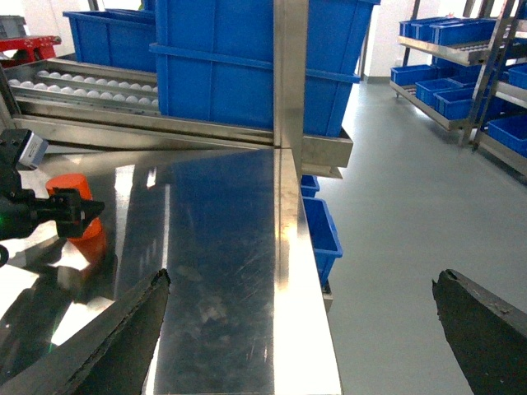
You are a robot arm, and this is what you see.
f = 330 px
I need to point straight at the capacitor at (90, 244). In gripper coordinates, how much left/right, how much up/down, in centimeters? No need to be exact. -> left: 26 centimeters, then down: 20 centimeters
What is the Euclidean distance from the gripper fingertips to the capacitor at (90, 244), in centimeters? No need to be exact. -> 43 centimeters
